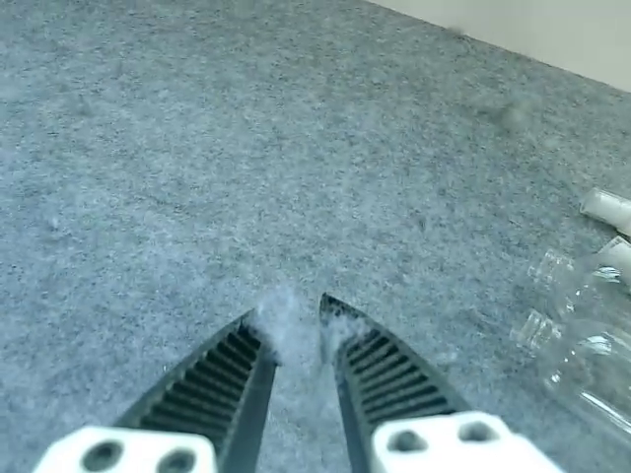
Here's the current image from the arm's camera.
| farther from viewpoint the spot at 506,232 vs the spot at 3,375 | the spot at 506,232 |
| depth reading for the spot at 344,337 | 11.3 centimetres |
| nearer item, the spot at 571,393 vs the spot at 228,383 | the spot at 228,383 |
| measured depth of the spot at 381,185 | 27.2 centimetres |
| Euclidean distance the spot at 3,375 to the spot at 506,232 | 25.9 centimetres |
